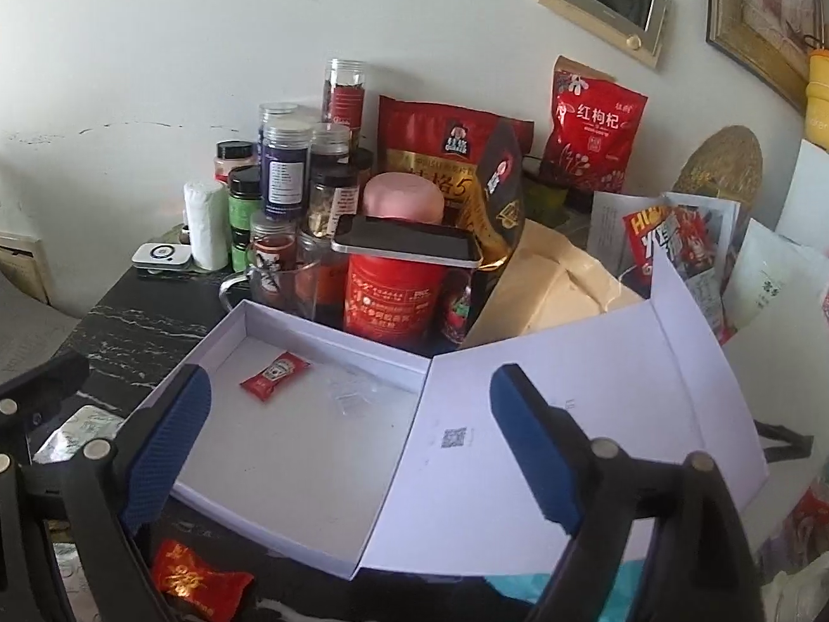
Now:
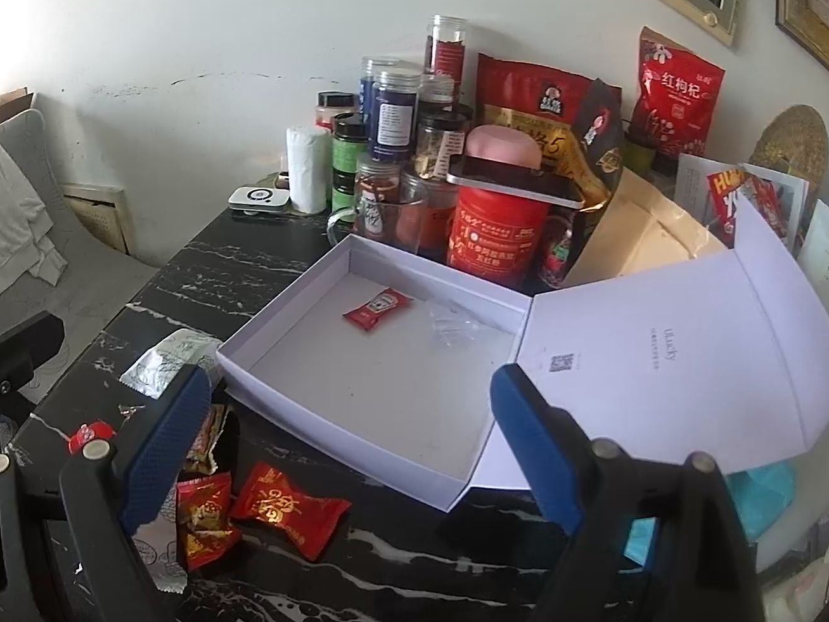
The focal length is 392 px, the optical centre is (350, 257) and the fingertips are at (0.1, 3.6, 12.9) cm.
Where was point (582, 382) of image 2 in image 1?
[474, 460]
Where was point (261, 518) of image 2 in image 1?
[171, 593]
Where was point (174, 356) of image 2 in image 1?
[78, 437]
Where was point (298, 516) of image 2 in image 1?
[204, 590]
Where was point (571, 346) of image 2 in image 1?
[466, 419]
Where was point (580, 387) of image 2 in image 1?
[472, 466]
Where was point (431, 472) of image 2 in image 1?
[321, 553]
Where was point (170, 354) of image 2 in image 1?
[74, 436]
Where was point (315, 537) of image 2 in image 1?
[223, 609]
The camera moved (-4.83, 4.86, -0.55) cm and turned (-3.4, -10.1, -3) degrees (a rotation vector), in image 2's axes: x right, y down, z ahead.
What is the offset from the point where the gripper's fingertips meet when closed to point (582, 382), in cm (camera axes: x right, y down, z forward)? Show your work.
In image 1: (474, 460)
Lens distortion: too large to triangulate
Depth by eye ≈ 25.2 cm
Right of the camera ≈ 17.8 cm
Down from the camera ≈ 9.5 cm
From the fingertips = (right, down, depth) - fingertips = (17.8, 9.5, 25.2) - (0.1, 3.6, 12.9) = (17.7, 5.9, 12.3) cm
Between the fingers? no
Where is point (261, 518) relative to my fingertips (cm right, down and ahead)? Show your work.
In image 1: (171, 593)
Lens distortion: too large to triangulate
Depth by eye ≈ 23.7 cm
Right of the camera ≈ -6.6 cm
Down from the camera ≈ 19.3 cm
From the fingertips = (right, down, depth) - fingertips = (-6.6, 19.3, 23.7) - (0.1, 3.6, 12.9) = (-6.7, 15.7, 10.8) cm
Between the fingers? no
